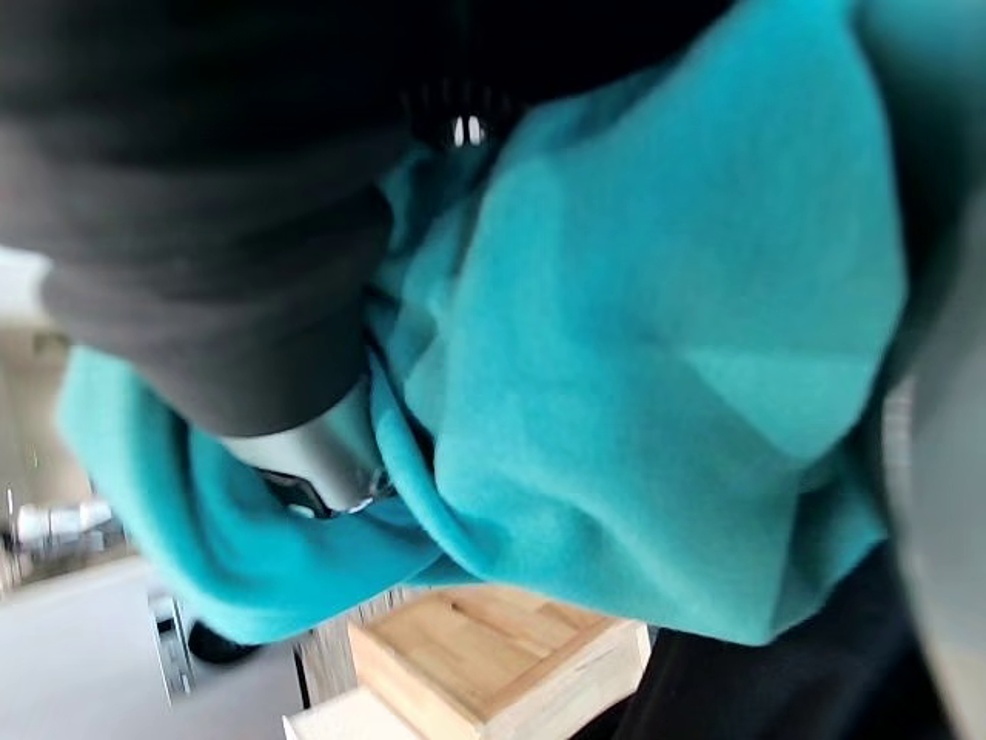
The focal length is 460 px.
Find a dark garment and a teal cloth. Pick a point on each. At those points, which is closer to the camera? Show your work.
Dark garment: pixel (843, 677), depth ≈ 11.3 cm
Teal cloth: pixel (635, 307), depth ≈ 6.3 cm
Depths: 6.3 < 11.3
Closer to the camera: teal cloth
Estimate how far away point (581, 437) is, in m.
0.068
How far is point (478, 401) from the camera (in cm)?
6.9
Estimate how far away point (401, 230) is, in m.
0.077
